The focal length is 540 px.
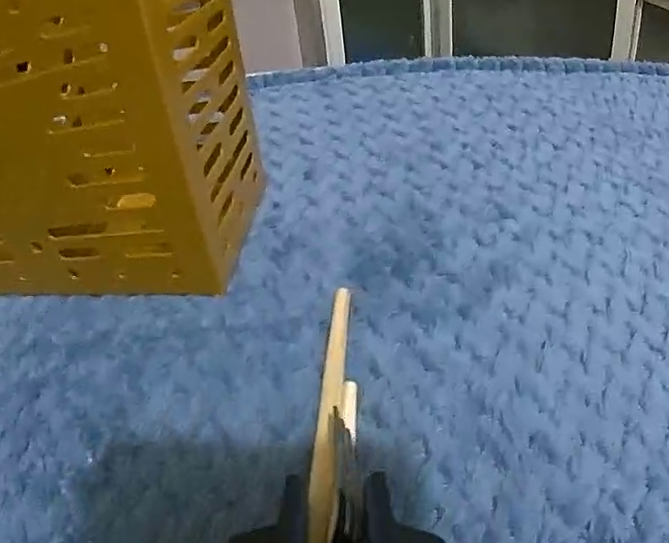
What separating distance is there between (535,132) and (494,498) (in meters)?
0.200

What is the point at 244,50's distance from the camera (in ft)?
3.670

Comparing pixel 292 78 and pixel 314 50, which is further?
pixel 314 50

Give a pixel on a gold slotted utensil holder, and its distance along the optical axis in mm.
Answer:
(68, 144), 153 mm

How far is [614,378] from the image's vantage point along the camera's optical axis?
0.150 meters

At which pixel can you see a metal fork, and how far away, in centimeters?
(346,474), 13.1 centimeters

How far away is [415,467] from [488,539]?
2.8 centimetres

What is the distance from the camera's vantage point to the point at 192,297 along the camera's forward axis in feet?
0.633

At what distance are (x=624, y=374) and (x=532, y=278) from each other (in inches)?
1.93

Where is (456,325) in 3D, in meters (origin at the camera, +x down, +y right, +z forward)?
(0.017, 0.040, 0.171)

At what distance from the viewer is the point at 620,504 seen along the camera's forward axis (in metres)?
0.120

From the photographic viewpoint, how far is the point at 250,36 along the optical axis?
110.5 centimetres

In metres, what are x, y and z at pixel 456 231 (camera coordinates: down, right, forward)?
(-0.016, 0.047, 0.205)

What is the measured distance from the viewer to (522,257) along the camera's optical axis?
0.192 m

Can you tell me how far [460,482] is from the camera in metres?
0.131

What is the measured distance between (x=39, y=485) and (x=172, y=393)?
53 mm

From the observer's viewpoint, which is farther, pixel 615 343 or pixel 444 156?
pixel 444 156

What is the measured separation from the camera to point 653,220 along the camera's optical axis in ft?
0.673

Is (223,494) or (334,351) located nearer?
(223,494)
